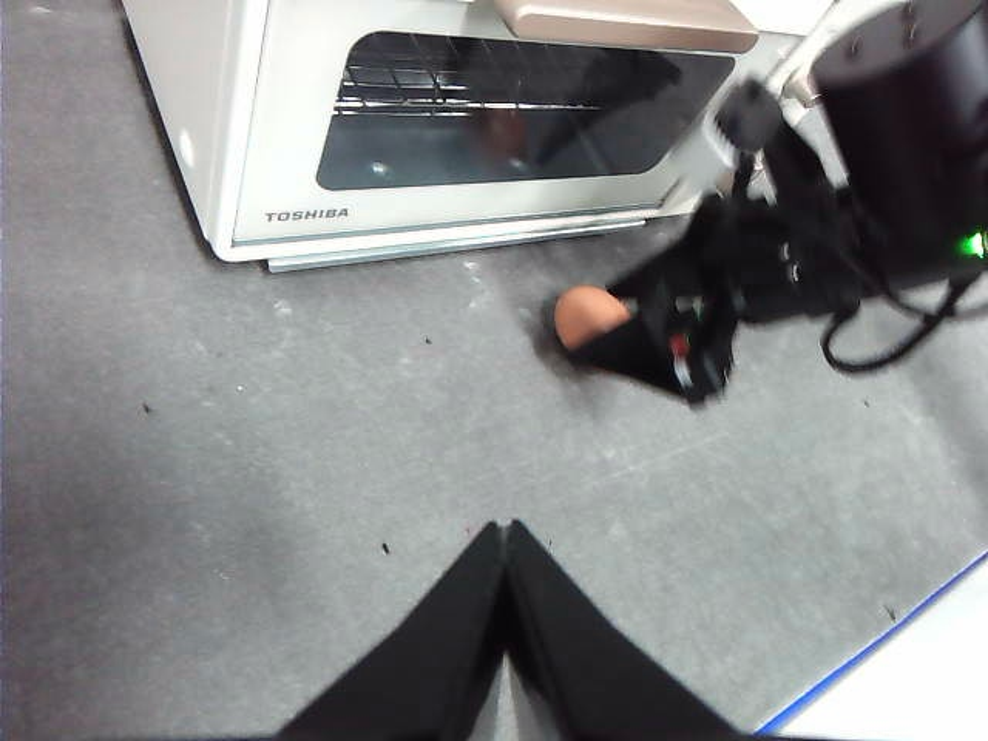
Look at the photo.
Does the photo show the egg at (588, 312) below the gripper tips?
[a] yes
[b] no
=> [b]
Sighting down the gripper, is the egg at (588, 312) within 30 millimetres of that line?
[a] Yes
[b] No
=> [b]
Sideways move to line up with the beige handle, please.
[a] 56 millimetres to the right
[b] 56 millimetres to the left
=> [a]
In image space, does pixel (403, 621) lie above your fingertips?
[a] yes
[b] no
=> [b]
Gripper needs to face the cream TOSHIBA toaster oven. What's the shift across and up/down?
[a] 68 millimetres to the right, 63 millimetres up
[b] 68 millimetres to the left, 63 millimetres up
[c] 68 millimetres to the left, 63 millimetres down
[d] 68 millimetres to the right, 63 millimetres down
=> [b]
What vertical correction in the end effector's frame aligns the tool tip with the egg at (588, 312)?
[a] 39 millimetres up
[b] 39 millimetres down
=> [b]
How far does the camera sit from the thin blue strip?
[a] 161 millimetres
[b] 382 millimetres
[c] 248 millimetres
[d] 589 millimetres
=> [b]
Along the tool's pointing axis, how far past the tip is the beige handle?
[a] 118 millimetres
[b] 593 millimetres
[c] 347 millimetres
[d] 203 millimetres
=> [d]
